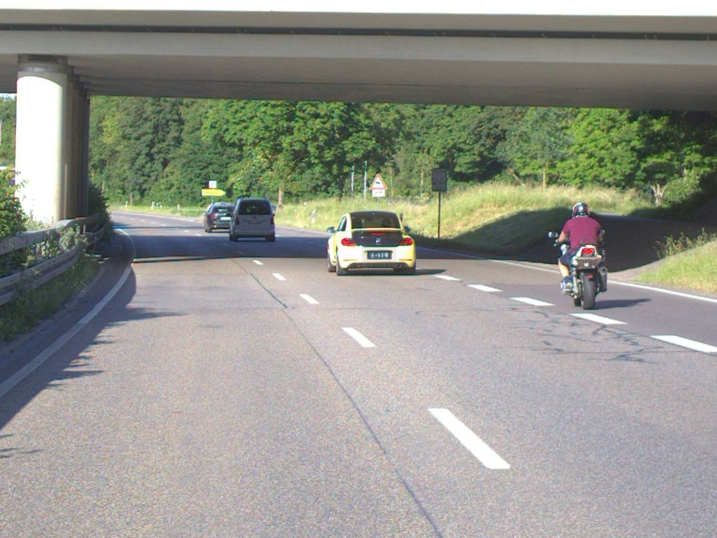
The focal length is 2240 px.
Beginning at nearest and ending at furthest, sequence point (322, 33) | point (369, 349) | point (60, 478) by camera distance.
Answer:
point (60, 478)
point (369, 349)
point (322, 33)

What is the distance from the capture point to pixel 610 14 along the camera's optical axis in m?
50.3

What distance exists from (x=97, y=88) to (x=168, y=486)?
57192 millimetres

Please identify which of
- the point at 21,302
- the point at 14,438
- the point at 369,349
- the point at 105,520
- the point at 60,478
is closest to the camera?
the point at 105,520

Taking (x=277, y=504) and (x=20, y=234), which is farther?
(x=20, y=234)

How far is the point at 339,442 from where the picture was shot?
48.1 ft

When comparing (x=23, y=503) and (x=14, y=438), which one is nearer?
(x=23, y=503)

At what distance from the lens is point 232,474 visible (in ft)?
41.9

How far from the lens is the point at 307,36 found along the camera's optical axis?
54.7m

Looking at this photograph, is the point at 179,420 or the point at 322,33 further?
the point at 322,33

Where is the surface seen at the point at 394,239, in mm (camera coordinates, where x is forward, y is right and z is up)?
(49810, 805, 644)

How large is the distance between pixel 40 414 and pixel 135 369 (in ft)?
15.4

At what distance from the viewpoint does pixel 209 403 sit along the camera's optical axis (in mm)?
17340

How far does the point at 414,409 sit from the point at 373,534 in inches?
257

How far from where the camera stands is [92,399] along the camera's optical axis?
17865mm

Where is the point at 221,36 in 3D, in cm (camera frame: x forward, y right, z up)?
(5541, -339, 571)

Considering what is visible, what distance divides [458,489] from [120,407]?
5296 mm

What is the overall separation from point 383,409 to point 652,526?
6.27 meters

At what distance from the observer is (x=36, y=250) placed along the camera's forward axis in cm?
2983

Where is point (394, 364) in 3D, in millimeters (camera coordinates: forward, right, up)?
(21940, 347, -923)

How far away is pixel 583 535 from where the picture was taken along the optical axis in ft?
34.6

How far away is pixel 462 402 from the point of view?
696 inches

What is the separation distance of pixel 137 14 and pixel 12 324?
3096 cm
